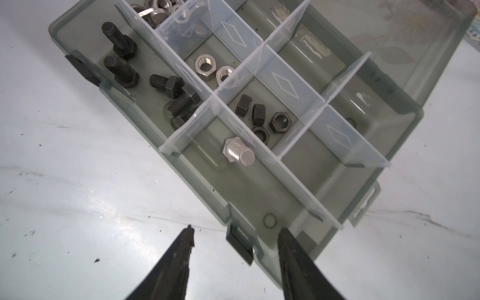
**Does a 1.4cm opening suffice to grasp the silver screw at pixel <237, 152> across its width?
Options: Yes | No**
No

**Guess how far the silver screw at pixel <237, 152> is from the lens.
Options: 33cm | 17cm**
17cm

**Work out how long the silver screw at pixel <237, 152> is.
Options: 6cm | 4cm | 9cm**
4cm

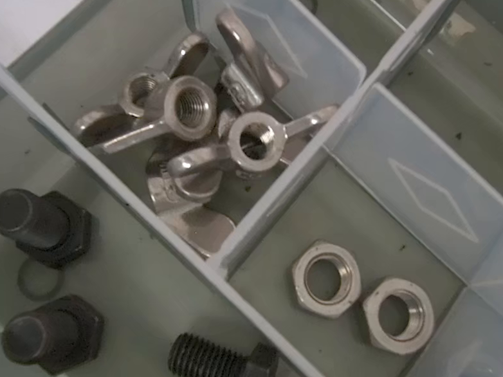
**Does a 1.3cm opening suffice to grasp the silver round nut at pixel <323, 253> across its width?
Options: Yes | No**
No

**Guess how far the silver round nut at pixel <323, 253> is from the lens.
Options: 2cm | 15cm | 7cm | 4cm**
15cm

